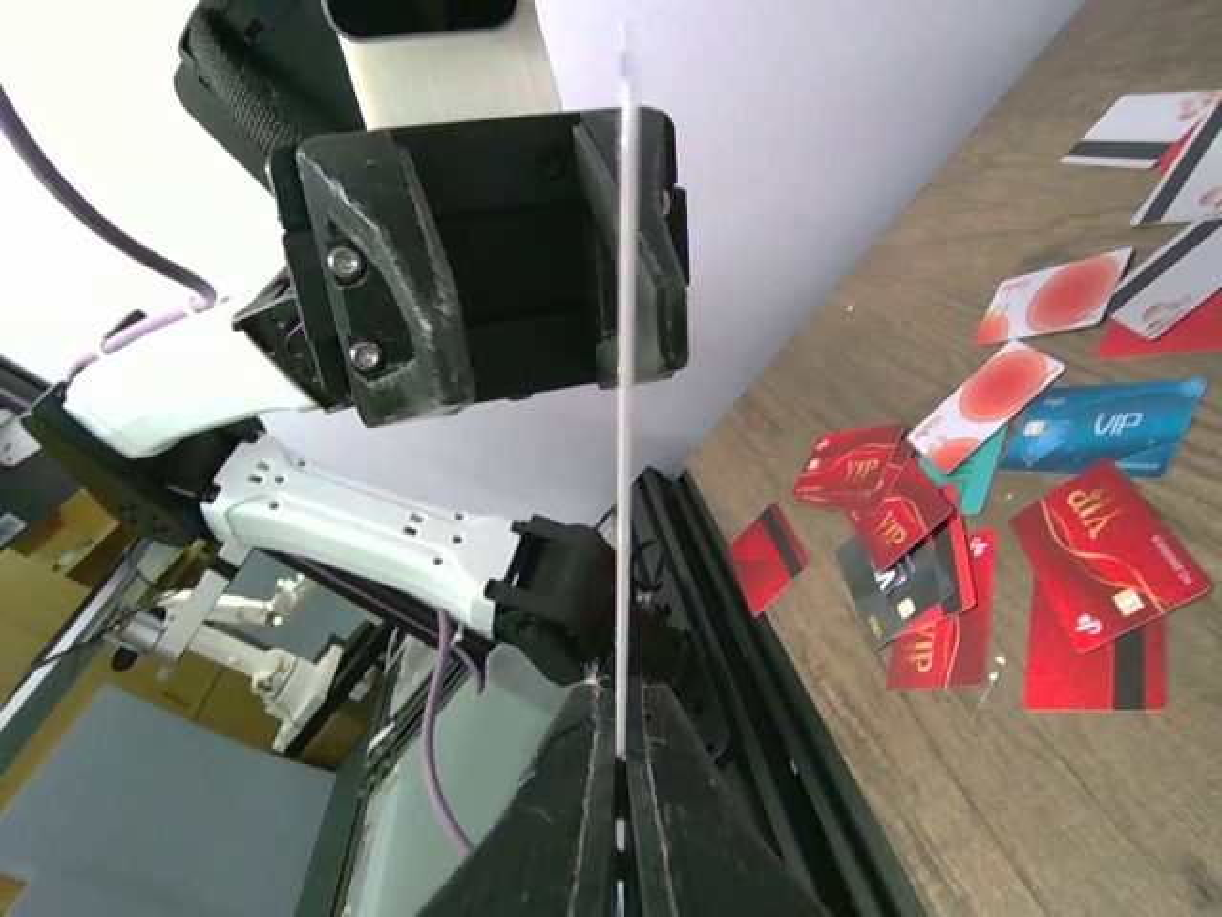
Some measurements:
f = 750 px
Query: What's the overall length of the white card located at [999, 390], in m? Just the number.
Result: 0.086
Query: Which object, the white card located at [999, 390] or the blue card located at [1131, 425], has more distance to the camera?
Result: white card
